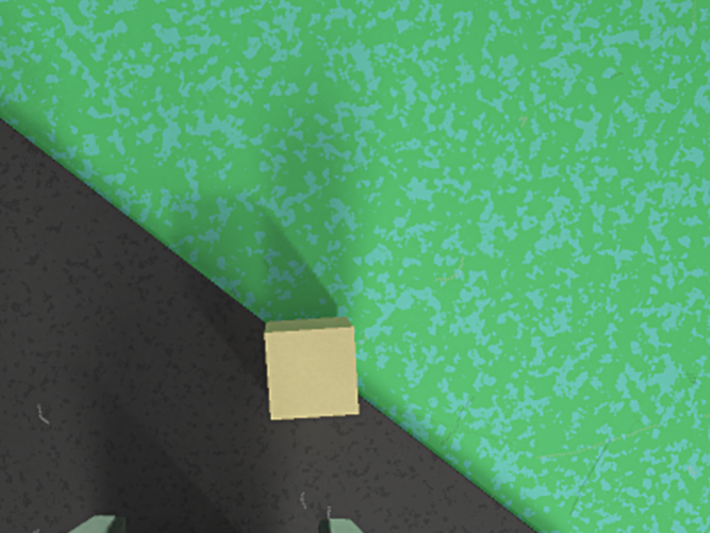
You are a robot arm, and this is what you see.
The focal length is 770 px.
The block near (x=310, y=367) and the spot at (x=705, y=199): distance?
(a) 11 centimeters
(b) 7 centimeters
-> a
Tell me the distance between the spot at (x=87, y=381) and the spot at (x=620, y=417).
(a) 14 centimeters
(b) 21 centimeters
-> a
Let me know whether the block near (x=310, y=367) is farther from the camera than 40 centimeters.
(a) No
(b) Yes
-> a
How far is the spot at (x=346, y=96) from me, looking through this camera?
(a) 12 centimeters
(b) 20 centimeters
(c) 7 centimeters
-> b
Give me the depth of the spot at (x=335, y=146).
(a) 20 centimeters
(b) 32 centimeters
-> a
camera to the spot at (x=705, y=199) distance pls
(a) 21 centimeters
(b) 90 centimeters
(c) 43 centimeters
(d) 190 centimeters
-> a
